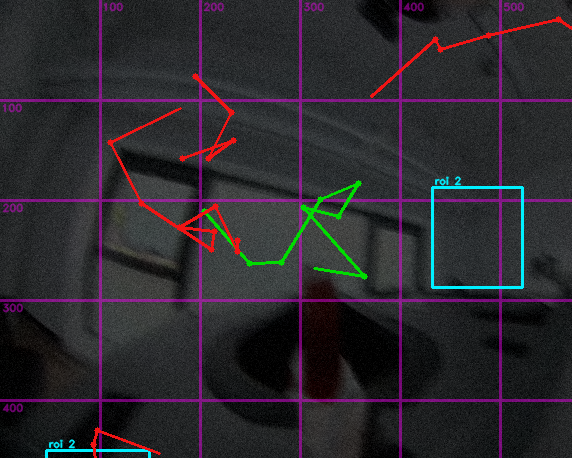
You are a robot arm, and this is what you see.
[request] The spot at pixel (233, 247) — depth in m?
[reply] 1.5m
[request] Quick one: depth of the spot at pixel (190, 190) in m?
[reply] 1.5m
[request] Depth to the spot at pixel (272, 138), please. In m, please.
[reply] 1.2m
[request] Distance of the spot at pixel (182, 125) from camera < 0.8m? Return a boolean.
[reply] False
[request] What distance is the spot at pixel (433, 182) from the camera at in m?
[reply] 1.2m
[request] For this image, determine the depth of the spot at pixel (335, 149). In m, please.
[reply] 1.1m
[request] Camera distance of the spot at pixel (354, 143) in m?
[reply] 1.1m
